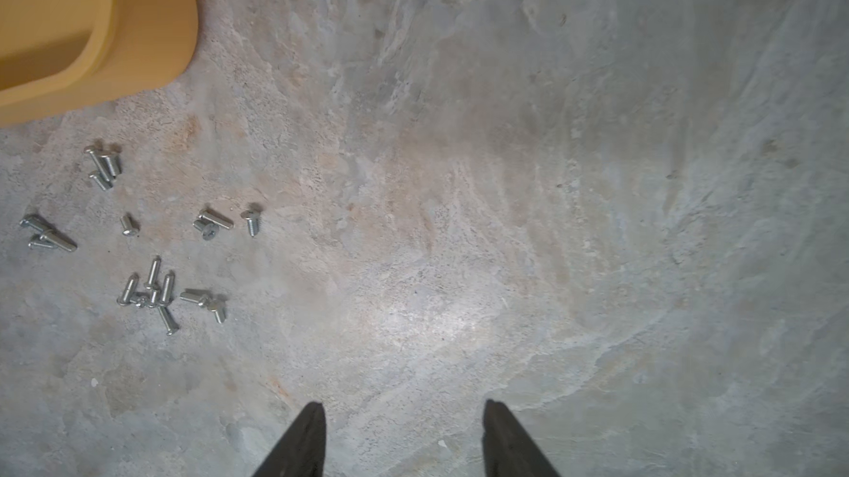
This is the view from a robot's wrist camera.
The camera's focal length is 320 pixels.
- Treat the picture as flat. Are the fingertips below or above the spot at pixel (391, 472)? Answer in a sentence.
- The fingertips appear above the spot at pixel (391, 472) in the picture.
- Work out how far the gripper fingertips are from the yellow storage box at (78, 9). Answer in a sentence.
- Distance is 11.7 in.
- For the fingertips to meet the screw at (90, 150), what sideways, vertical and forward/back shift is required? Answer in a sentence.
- Head 8.7 in left, 1.4 in up and 6.3 in forward.
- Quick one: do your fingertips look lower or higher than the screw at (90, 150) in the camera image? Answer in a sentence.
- The fingertips are lower in the camera image.
